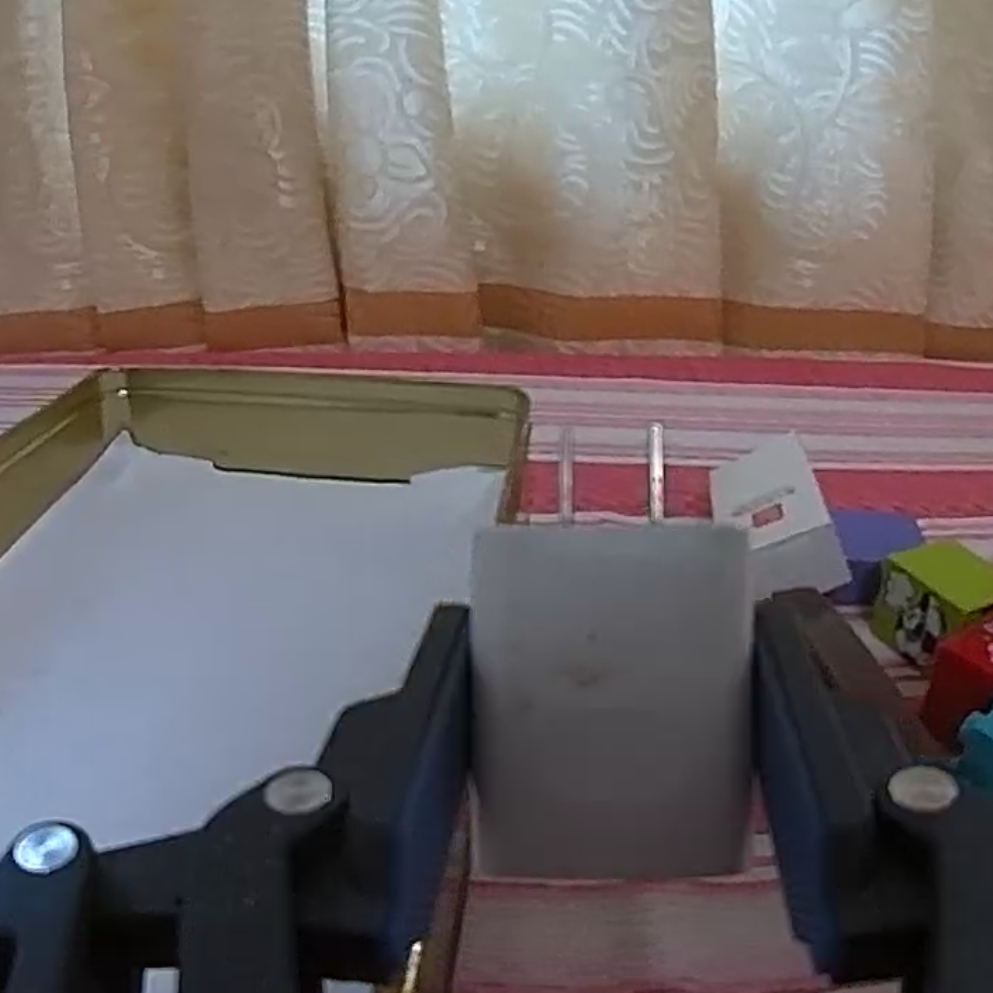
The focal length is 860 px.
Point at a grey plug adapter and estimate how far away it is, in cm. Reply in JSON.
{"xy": [611, 689], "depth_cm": 10.3}
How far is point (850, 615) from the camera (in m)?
0.289
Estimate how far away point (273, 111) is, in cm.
46.9
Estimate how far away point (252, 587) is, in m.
0.273
